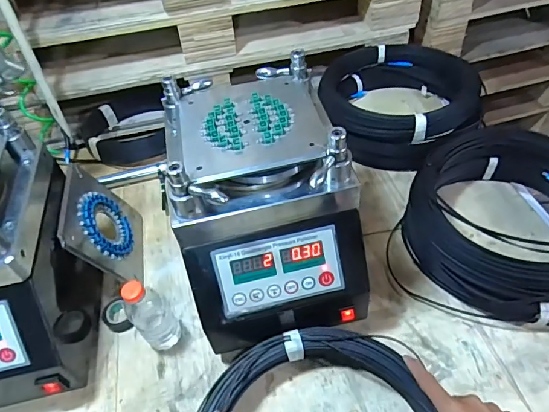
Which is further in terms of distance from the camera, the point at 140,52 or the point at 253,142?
the point at 140,52

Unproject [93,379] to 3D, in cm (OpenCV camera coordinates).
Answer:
(-25.3, 24.3, 59.5)

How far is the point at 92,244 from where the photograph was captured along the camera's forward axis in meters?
0.63

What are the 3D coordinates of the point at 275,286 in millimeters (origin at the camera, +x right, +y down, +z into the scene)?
(1, 100, 526)

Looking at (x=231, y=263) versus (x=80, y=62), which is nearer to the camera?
(x=231, y=263)

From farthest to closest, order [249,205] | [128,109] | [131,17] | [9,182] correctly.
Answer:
[128,109] > [131,17] > [9,182] > [249,205]

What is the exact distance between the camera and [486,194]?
0.75 meters

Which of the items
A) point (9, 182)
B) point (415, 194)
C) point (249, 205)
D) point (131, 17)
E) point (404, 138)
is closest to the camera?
point (249, 205)

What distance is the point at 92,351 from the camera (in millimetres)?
625

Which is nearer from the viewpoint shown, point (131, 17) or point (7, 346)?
point (7, 346)

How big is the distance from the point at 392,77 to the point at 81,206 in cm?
70.2

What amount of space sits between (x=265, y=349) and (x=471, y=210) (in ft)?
1.44

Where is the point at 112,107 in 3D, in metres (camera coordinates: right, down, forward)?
(-0.390, -0.237, 1.026)

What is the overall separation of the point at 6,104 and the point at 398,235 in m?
0.85

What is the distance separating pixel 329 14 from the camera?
109.6 centimetres

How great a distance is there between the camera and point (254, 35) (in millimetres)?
1101

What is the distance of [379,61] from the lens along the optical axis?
0.95m

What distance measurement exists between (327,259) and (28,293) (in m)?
0.35

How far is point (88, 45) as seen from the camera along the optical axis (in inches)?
41.81

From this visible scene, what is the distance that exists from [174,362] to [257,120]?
0.36 m

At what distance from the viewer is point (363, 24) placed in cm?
100.2

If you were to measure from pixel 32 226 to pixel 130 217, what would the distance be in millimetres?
270

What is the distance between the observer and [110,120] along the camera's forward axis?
1.01 m
